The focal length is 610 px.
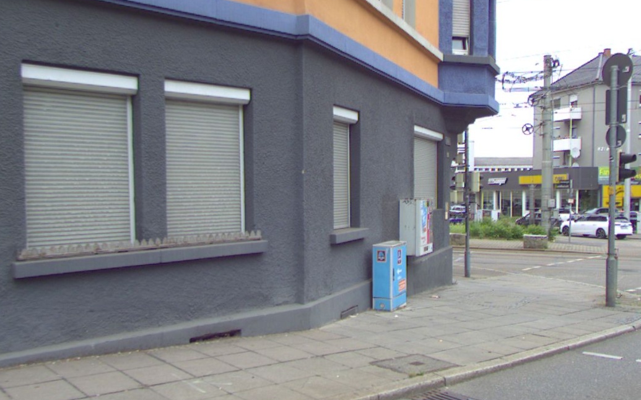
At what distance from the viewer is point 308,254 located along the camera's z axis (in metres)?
7.96

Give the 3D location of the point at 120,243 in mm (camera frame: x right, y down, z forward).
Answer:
(-2119, 449, 6364)

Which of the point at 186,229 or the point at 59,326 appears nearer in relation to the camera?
the point at 59,326

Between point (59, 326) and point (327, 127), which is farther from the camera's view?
point (327, 127)

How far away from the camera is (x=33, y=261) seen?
217 inches

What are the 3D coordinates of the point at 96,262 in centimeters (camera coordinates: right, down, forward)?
(-220, 59, 588)

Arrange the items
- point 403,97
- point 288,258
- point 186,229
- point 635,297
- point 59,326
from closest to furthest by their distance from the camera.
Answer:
point 59,326 → point 186,229 → point 288,258 → point 403,97 → point 635,297

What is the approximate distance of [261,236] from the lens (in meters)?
7.41

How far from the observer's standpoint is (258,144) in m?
7.45

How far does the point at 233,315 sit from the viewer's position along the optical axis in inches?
283

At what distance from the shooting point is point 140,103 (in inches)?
249

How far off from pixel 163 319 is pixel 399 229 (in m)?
5.87

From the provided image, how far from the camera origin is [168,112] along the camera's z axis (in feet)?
22.2

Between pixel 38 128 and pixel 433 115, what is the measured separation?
9.63m

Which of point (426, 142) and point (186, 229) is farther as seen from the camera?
point (426, 142)

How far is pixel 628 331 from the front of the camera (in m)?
9.11

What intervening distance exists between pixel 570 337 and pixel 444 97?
704cm

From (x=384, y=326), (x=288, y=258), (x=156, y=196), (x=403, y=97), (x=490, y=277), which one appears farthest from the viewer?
(x=490, y=277)

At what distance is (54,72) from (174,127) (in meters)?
1.46

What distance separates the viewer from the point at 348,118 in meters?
9.38

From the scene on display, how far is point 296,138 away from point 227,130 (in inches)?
37.8

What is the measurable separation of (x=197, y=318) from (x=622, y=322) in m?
6.71

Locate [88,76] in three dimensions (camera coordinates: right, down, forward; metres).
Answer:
(-2.30, -1.18, 6.01)
